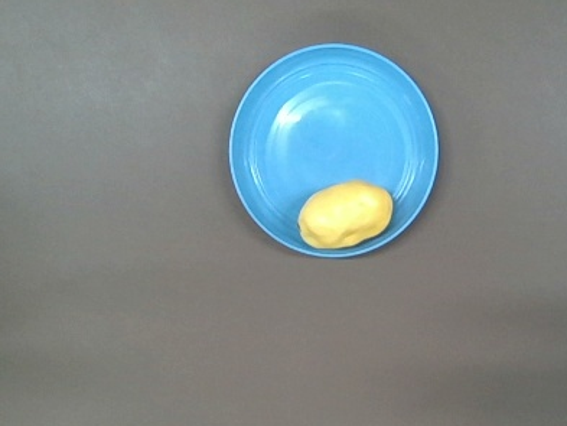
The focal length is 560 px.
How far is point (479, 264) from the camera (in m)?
0.571
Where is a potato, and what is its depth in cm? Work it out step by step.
Pixel: (346, 213)
Endpoints: (300, 230), (391, 199)
Size in the image = √((391 − 300)² + (230 − 199)²) = 96 px
Real size ≈ 9.0 cm
Depth = focal length × real size ÷ size in the image = 560 × 9.0 ÷ 96 = 52.5 cm
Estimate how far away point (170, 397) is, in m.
0.614
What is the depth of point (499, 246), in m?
0.566
